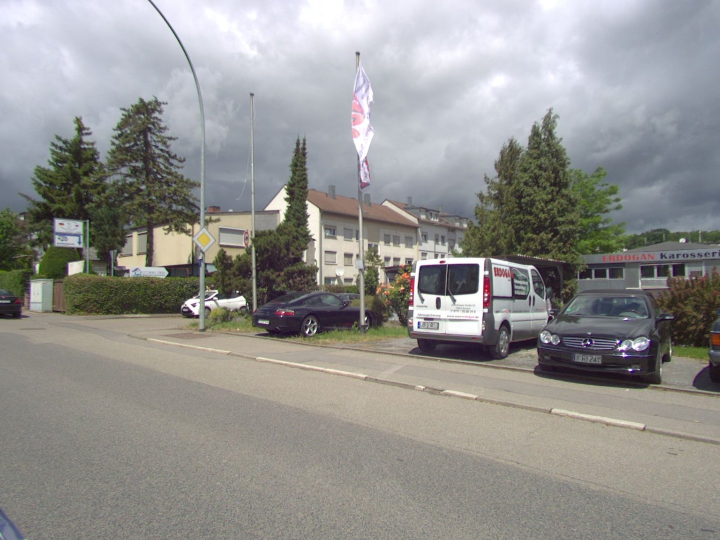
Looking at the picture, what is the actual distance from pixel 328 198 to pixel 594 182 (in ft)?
90.1

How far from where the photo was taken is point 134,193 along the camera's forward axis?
2592cm

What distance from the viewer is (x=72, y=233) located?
2271 centimetres

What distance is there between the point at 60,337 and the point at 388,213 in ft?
164

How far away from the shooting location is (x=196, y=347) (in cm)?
1137

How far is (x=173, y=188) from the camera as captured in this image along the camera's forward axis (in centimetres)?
2939

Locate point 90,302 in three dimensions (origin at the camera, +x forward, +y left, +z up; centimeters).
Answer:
(2246, 1309, -154)

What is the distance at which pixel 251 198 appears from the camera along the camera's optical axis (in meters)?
16.4

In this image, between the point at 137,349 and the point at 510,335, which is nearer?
the point at 510,335

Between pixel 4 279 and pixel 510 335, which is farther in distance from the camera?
pixel 4 279

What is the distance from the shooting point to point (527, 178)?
1111 inches

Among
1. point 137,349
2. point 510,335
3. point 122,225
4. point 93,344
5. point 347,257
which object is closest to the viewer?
point 510,335

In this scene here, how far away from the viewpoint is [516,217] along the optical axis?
28.6 meters

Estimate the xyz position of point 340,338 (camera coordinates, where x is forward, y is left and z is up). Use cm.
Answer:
(1225, 52, -174)

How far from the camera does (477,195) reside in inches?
1218

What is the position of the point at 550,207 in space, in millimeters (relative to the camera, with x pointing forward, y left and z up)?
(27531, -11102, 3537)

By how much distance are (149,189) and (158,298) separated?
6387 mm

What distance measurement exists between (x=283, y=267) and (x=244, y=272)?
1.43 meters

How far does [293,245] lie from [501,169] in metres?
18.1

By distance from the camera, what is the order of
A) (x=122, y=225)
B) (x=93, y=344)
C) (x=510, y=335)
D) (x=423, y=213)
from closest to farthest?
(x=510, y=335), (x=93, y=344), (x=122, y=225), (x=423, y=213)

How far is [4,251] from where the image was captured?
121ft

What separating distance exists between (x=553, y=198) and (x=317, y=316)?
20.5 m
